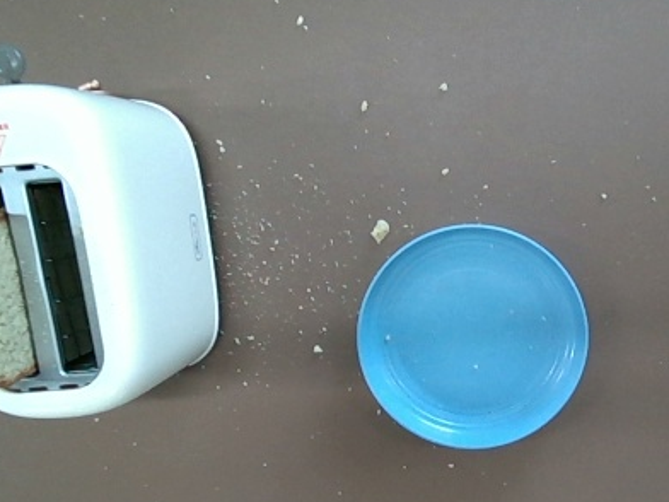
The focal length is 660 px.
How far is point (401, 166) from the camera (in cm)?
56.7
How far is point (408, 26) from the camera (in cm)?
54.4
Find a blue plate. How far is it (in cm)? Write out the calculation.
Location: (471, 328)
Opposite edges: (392, 256), (551, 415)
Span in pixels = √((551 - 392)² + (415 - 256)²) = 225 px
Actual span ≈ 19.7 cm
Distance = focal length · actual span / span in pixels = 660 · 19.7 / 225 = 57.8 cm
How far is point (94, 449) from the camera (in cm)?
63.1
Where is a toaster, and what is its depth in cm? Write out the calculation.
Location: (93, 173)
Opposite edges: (43, 85), (102, 409)
Span in pixels = √((102 - 43)² + (409 - 85)²) = 329 px
Actual span ≈ 21.4 cm
Distance = focal length · actual span / span in pixels = 660 · 21.4 / 329 = 42.9 cm
